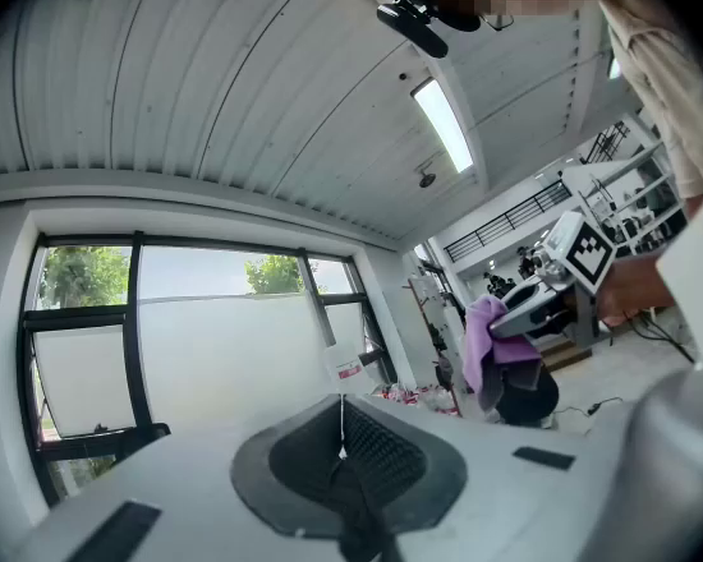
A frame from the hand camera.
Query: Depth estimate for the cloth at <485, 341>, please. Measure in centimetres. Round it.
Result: 23 centimetres.
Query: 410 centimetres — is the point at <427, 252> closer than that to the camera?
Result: No.
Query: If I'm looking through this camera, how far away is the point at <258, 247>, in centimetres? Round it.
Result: About 199 centimetres.
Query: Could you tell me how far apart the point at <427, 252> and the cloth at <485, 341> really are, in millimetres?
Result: I get 7440 millimetres.
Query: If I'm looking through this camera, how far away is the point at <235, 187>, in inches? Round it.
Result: That's 61 inches.
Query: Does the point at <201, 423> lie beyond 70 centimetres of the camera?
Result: Yes.
